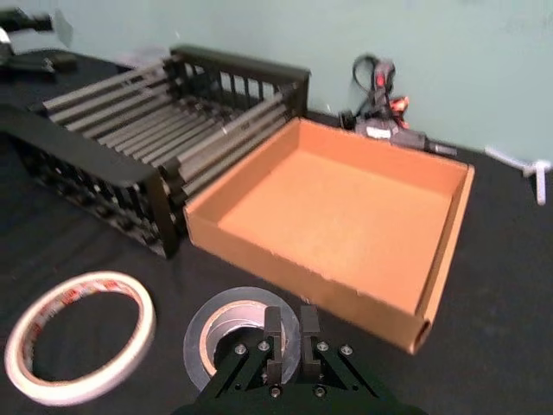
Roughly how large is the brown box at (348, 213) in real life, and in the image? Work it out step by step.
True size ≈ 20.6 cm
Edge pixels: (242, 159), (449, 264)
Size in the image = √((449 − 242)² + (264 − 159)²) = 232 px
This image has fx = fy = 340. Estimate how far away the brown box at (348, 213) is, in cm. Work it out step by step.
Depth = focal length × true size ÷ size in the image = 340 × 20.6 ÷ 232 = 30.2 cm
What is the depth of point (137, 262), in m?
0.291
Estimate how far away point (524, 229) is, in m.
0.324
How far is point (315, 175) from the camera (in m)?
0.389
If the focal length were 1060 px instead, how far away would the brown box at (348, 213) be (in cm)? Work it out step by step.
Depth = focal length × true size ÷ size in the image = 1060 × 20.6 ÷ 232 = 94.1 cm
